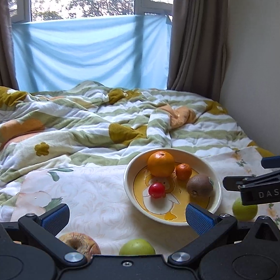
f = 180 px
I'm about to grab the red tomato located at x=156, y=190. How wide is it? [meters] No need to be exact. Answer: Roughly 0.03 m.
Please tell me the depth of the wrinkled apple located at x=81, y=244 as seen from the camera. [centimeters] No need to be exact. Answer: Roughly 22 cm.
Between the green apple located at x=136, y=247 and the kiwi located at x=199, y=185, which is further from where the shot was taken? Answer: The kiwi.
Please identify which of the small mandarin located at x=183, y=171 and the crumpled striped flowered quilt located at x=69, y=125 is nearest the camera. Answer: The small mandarin.
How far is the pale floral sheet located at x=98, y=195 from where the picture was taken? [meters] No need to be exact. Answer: Roughly 0.35 m.
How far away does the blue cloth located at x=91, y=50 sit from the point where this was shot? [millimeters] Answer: Roughly 1203 mm.
